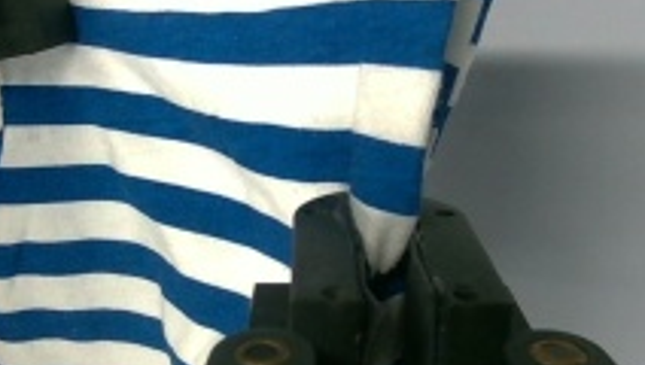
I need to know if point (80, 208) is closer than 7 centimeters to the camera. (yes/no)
no
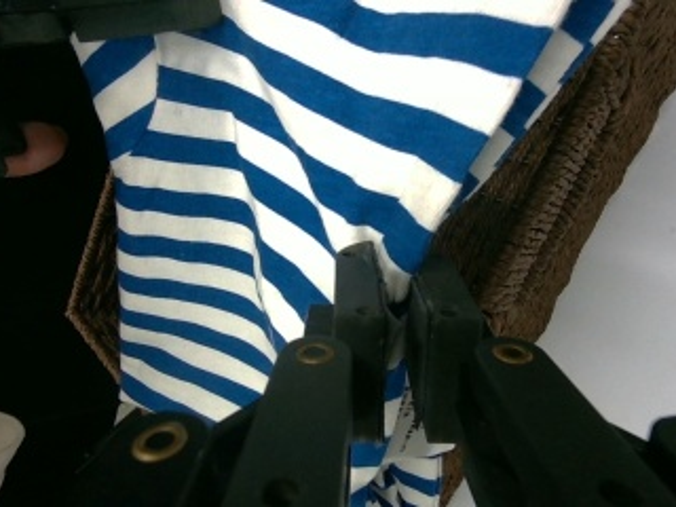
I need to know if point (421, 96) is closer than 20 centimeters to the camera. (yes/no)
yes
